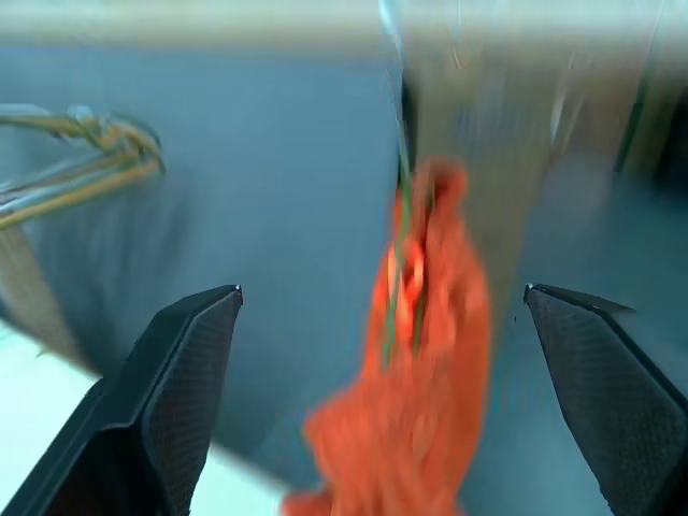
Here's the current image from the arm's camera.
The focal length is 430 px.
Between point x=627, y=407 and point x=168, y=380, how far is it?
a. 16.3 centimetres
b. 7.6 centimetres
b
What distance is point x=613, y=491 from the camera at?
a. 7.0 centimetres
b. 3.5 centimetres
a
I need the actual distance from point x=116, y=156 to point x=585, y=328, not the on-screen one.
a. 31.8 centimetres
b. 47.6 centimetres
b
